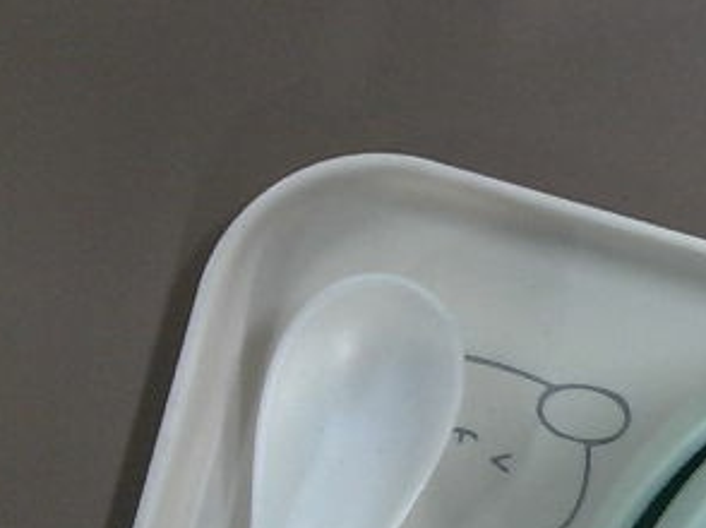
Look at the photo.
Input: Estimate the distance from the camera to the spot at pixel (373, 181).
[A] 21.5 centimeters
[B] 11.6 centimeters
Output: [A] 21.5 centimeters
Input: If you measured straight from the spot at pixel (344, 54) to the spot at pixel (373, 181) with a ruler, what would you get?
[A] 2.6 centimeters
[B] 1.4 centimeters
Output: [A] 2.6 centimeters
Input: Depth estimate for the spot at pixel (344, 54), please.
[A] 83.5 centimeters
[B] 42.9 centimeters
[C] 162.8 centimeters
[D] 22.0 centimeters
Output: [D] 22.0 centimeters
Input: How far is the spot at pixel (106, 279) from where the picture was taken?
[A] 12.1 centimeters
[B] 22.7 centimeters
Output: [B] 22.7 centimeters
